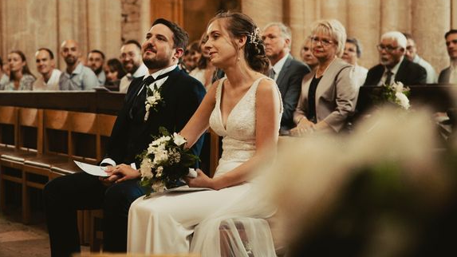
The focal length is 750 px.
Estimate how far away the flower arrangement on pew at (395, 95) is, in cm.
525.8
